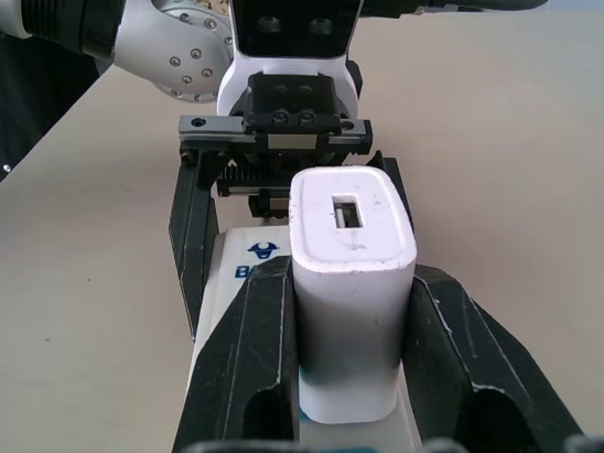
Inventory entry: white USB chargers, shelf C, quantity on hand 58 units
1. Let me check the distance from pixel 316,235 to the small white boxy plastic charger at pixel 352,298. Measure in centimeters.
about 1.4 cm
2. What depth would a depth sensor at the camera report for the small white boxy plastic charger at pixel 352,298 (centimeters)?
about 7.8 cm
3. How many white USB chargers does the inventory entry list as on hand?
58 units
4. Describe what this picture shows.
A black gripper holds a small white boxy charger above a beige surface, while another robot gripper opposite holds a longer white item with a blue bull's-head logo.
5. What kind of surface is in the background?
A plain beige tabletop
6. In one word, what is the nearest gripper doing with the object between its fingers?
Gripping
